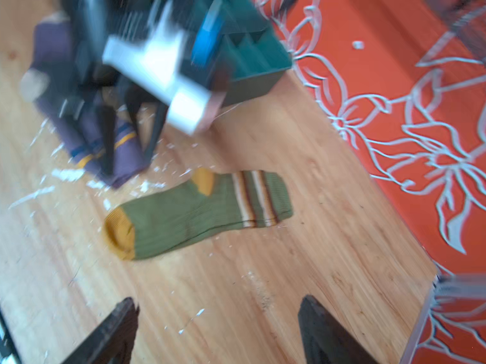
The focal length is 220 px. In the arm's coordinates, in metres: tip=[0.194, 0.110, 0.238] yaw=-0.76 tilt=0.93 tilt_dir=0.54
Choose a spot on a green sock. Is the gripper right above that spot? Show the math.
Green sock: at (214, 204)
Spot straight below the gripper: (158, 294)
Offset right in the picture ≈ 0.075 m
Offset up in the picture ≈ 0.127 m
Picture right, in the arm's axes = (cos(yaw), sin(yaw)) = (cos(-0.76), sin(-0.76)) = (0.725, -0.689)
Picture up, in the arm's axes = (-sin(yaw), cos(yaw)) = (0.689, 0.725)
Move = offset right × picture right + offset up × picture up = 0.075 × (0.725, -0.689) + 0.127 × (0.689, 0.725) = (0.142, 0.040) m
New position = tip + move = (0.194, 0.110) + (0.142, 0.040) = (0.336, 0.150) m
Length of the move = √(0.142² + 0.040²) = 0.148 m
Lined up (within 0.02 m)? 0.148 ≥ 0.02, so no
